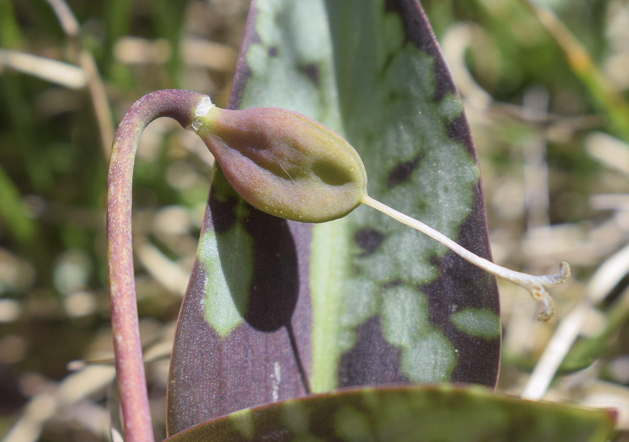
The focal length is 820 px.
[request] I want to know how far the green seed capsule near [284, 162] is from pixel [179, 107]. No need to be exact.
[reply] 1 cm
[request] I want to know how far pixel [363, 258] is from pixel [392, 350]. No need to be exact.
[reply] 1 cm
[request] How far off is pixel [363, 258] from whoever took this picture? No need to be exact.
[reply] 8 cm
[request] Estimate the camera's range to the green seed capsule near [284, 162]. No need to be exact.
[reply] 7 cm
